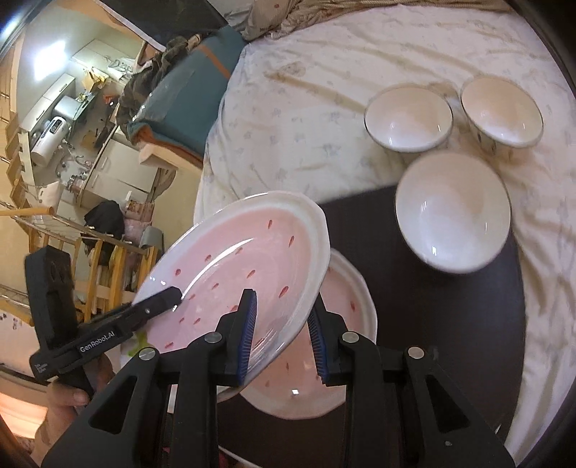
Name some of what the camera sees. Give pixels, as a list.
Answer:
- mat (496, 306)

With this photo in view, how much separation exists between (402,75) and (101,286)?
6.601 ft

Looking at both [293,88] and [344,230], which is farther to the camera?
[293,88]

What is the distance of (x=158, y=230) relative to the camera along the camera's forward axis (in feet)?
5.423

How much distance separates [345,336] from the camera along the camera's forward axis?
0.253ft

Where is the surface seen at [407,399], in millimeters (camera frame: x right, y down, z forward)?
(42, 52, 49)

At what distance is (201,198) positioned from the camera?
0.470 metres

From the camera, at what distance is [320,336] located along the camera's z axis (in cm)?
8.1

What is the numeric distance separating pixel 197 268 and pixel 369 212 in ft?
0.653

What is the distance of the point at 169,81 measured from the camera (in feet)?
1.430

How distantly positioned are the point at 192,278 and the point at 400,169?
0.269 m

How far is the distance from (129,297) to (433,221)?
1784 mm

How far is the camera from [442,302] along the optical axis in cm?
16.7

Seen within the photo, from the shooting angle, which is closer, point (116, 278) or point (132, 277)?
point (116, 278)

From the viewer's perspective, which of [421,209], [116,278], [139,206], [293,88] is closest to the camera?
[421,209]

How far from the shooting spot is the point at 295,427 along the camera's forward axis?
0.674 feet

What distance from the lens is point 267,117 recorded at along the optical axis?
0.428 meters

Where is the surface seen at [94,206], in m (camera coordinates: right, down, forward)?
(-2.034, -0.366, 1.790)
